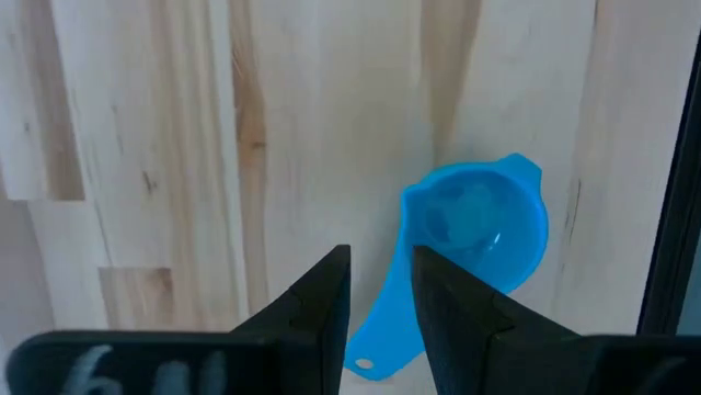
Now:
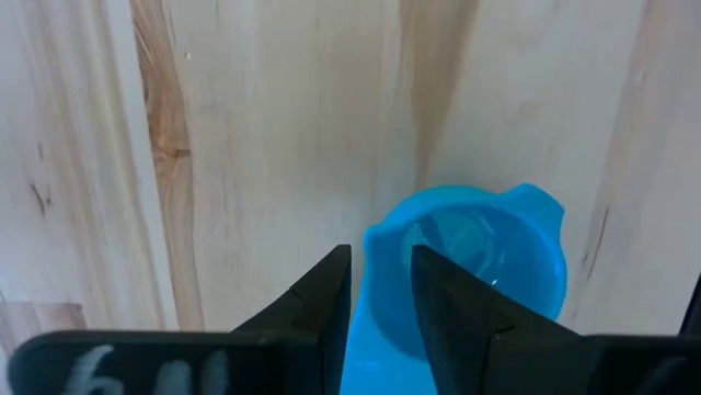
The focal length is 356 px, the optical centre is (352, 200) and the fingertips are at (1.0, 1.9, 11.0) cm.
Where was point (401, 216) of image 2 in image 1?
[428, 181]
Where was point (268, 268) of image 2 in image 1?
[321, 235]
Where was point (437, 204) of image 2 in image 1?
[452, 171]
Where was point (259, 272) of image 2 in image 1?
[313, 239]
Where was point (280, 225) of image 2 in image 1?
[331, 201]
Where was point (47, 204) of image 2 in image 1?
[154, 187]
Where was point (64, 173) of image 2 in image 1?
[169, 163]
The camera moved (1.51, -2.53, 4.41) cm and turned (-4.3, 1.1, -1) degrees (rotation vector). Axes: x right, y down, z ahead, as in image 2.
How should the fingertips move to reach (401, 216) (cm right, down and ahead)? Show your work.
Same point in image 1: (428, 181)
Lens distortion: small
Without the rotation = (428, 181) rotated by (4.3, -1.1, 1) degrees = (422, 155)
Parallax in y = 155 - 216 = -61 px
Pixels from centre = 155 - 200 = -45 px
Depth = (focal length * move down - pixels from centre * move ahead) / parallax = (356 * (-2.53) - (-45) * 4.41) / (-61) = (-900.68 - (-198.45)) / (-61) = -702.23 / (-61) = 11.5 cm
Right of the camera = (x - centre x) * depth / focal length = (401 - 352) * 11.5 / 356 = 1.6 cm
Down from the camera = (y - centre y) * depth / focal length = (216 - 200) * 11.5 / 356 = 0.5 cm
From the fingertips = (right, down, depth) - fingertips = (1.6, 0.5, 11.5) - (1.0, 1.9, 11.0) = (0.6, -1.4, 0.5) cm
If I closed now, would that point be between the fingertips? maybe
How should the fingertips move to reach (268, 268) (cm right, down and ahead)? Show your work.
Same point in image 1: (321, 235)
Lens distortion: small
Without the rotation = (321, 235) rotated by (4.3, -1.1, 1) degrees = (314, 208)
Parallax in y = 208 - 268 = -60 px
Pixels from centre = 208 - 200 = 8 px
Depth = (focal length * move down - pixels from centre * move ahead) / parallax = (356 * (-2.53) - 8 * 4.41) / (-60) = (-900.68 - 35.28) / (-60) = -935.96 / (-60) = 15.6 cm
Right of the camera = (x - centre x) * depth / focal length = (268 - 352) * 15.6 / 356 = -3.7 cm
Down from the camera = (y - centre y) * depth / focal length = (268 - 200) * 15.6 / 356 = 3.0 cm
From the fingertips = (right, down, depth) - fingertips = (-3.7, 3.0, 15.6) - (1.0, 1.9, 11.0) = (-4.7, 1.1, 4.6) cm
If I closed now, would that point be between the fingertips? no
